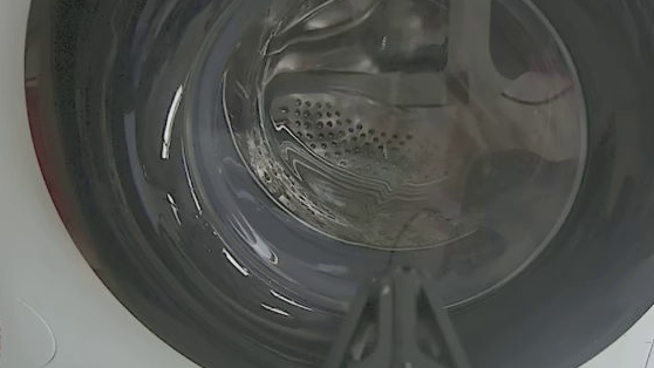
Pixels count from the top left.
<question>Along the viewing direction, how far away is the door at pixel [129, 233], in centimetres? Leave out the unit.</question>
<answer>48.4</answer>
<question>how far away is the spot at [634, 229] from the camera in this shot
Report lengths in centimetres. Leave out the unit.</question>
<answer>41.2</answer>
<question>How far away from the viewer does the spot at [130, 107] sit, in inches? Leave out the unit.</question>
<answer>17.6</answer>
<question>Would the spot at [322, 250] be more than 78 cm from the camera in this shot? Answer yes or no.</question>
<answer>no</answer>
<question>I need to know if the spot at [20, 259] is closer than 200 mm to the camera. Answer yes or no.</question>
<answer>no</answer>
